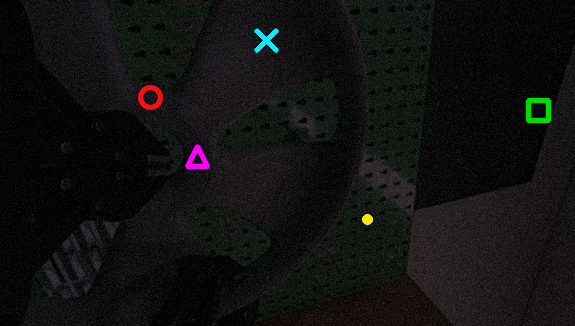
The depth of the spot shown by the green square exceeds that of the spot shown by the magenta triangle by 893 millimeters.
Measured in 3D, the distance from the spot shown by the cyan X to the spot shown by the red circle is 78 millimeters.
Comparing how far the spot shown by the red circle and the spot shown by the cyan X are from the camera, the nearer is the spot shown by the red circle.
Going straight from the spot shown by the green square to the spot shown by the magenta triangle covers 1328 millimeters.
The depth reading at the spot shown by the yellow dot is 965 millimeters.
